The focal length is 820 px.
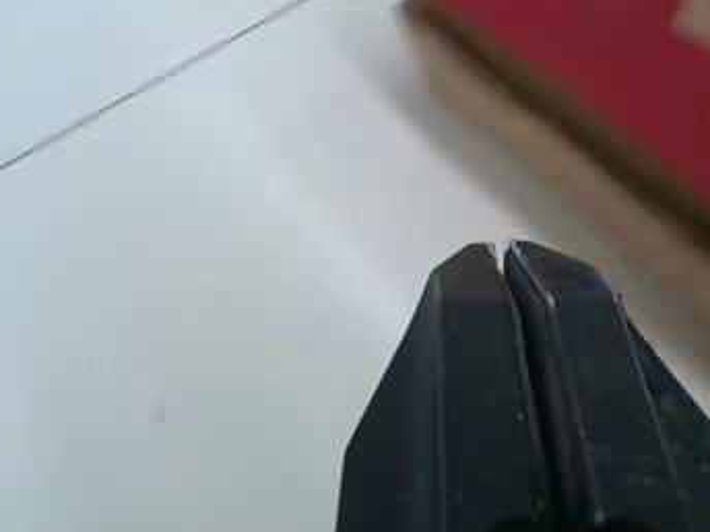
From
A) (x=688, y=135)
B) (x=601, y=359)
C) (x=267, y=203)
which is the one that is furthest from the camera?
(x=267, y=203)

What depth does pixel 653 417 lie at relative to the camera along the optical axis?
0.211 feet

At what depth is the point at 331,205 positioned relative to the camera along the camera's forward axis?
21.0 cm

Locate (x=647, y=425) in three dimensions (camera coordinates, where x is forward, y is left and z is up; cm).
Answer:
(6.4, -2.3, -1.3)

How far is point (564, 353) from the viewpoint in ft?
0.23

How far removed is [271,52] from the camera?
0.24 m

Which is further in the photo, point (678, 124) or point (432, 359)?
point (678, 124)

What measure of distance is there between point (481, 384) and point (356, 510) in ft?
0.04

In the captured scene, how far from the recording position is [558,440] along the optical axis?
64mm

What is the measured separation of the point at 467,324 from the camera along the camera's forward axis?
0.242 ft

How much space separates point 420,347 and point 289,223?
0.454 ft

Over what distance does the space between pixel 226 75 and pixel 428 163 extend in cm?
7.0

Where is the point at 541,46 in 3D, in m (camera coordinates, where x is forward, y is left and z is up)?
(0.170, -0.040, 0.047)

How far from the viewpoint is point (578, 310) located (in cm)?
7.4

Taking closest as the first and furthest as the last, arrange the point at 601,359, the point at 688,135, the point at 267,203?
the point at 601,359 < the point at 688,135 < the point at 267,203

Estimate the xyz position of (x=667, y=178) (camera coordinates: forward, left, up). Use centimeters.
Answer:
(15.1, -6.0, 1.7)

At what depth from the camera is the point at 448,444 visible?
6.2 cm

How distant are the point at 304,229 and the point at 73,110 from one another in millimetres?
86

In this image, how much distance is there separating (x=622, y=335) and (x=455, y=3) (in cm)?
12.9

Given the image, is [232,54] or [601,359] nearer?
[601,359]

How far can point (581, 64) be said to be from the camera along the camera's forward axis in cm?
16.5

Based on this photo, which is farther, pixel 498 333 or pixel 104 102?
pixel 104 102
